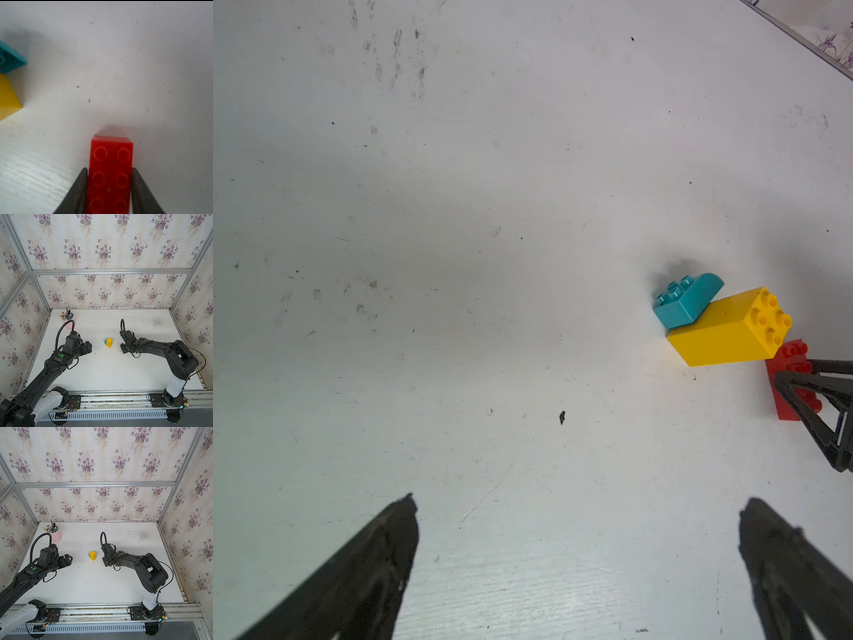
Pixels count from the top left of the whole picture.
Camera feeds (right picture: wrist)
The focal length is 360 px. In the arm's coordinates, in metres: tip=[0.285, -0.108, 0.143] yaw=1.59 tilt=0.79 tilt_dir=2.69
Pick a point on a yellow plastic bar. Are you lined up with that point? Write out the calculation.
Yellow plastic bar: at (726, 327)
Where the gripper would land if lowered vertically: (484, 452)
Gap right in the picture ~ 0.142 m
Gap up in the picture ~ 0.071 m
Picture right, in the arm's axes = (cos(yaw), sin(yaw)) = (cos(1.59), sin(1.59)) = (-0.019, 1.000)
Picture up, in the arm's axes = (-sin(yaw), cos(yaw)) = (-1.000, -0.019)
Move = gap right * picture right + gap up * picture up = 0.142 * (-0.019, 1.000) + 0.071 * (-1.000, -0.019) = (-0.074, 0.141) m
Goal = tip + move = (0.285, -0.108) + (-0.074, 0.141) = (0.211, 0.033) m
Length of the move = sqrt((-0.074)**2 + 0.141**2) = 0.159 m
Lined up (within 0.02 m)? 0.159 >= 0.02, so no
